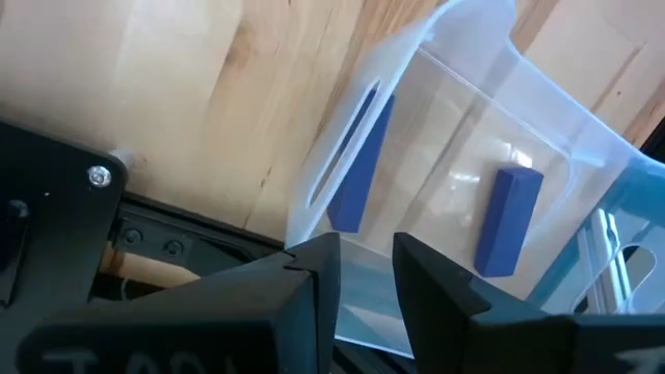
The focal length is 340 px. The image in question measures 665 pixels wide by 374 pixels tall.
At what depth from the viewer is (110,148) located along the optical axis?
0.544ft

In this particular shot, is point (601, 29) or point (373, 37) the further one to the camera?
point (601, 29)

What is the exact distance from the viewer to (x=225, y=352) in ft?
0.118

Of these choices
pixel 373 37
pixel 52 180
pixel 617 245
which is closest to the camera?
pixel 52 180

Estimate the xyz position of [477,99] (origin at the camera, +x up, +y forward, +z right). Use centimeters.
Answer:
(5.5, 20.0, 8.5)

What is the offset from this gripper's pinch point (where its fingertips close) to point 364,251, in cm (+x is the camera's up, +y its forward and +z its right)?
(-2.2, 11.3, 0.9)

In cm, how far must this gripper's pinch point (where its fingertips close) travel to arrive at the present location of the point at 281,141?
9.6

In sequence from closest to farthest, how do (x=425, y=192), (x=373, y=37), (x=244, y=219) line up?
(x=373, y=37)
(x=244, y=219)
(x=425, y=192)

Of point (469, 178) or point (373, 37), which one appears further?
point (469, 178)

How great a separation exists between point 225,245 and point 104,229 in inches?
2.23

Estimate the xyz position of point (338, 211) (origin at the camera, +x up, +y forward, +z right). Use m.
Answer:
(-0.011, 0.183, 0.001)

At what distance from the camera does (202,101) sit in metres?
0.167

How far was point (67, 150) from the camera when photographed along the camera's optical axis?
0.468 ft

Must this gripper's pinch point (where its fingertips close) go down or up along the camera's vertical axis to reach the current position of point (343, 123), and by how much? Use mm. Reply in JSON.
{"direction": "up", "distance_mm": 53}

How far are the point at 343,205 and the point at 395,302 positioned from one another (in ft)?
0.331

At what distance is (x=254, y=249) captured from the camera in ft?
0.624

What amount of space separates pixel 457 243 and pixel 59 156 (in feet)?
0.761

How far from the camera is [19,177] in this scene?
142 mm

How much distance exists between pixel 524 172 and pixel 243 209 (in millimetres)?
174

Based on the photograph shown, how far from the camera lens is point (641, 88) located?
8.84 inches

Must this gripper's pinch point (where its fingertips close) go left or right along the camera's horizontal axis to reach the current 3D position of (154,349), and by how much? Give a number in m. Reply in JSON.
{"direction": "left", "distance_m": 0.030}

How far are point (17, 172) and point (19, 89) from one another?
0.127 feet

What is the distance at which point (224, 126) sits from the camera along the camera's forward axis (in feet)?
0.572

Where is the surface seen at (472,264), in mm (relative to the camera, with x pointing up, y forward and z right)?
(-54, 243, 99)

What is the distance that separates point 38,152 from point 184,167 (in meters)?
0.059

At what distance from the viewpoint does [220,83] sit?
166 millimetres

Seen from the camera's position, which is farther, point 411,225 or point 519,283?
point 519,283
